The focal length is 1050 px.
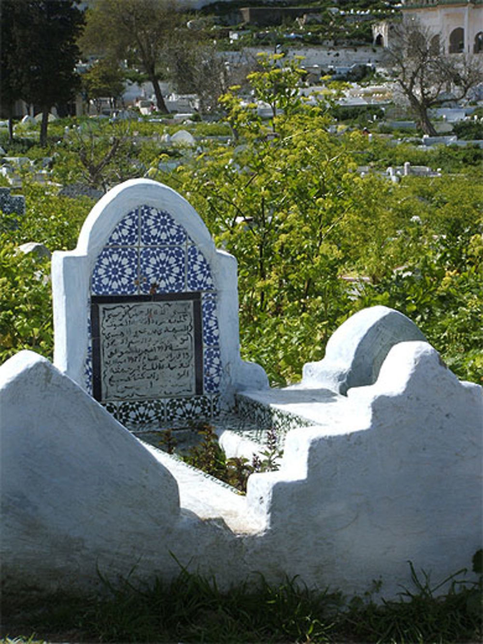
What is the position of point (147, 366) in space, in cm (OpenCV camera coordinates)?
(-46, 22, 514)

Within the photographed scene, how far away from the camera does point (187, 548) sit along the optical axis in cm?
349

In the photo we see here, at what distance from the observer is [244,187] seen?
7.86m

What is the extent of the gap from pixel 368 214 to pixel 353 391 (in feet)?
16.0

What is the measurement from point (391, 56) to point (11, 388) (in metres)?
49.1

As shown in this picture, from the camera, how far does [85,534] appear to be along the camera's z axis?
339cm

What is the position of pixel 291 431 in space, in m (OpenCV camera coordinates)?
(0.17, 0.38, 3.67)

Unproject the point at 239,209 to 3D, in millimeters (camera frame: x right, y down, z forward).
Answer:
(-12, -828, 7770)

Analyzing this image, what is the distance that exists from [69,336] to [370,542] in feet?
6.44

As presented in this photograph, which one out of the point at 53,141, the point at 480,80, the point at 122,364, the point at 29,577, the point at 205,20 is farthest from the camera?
the point at 205,20

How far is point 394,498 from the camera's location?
3.66 meters

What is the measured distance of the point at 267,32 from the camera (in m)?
77.9

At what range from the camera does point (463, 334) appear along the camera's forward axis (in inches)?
267

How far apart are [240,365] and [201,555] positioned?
6.33ft

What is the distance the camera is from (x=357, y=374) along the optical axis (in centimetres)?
495

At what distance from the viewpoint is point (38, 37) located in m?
32.4

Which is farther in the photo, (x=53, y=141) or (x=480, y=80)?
(x=480, y=80)

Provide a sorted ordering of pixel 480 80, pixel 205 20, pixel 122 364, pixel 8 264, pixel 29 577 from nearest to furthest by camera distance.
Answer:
pixel 29 577 < pixel 122 364 < pixel 8 264 < pixel 480 80 < pixel 205 20

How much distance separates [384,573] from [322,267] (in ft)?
11.5

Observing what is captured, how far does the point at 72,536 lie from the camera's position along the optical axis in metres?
3.38

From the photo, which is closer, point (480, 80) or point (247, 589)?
point (247, 589)

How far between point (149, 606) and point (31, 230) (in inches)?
314
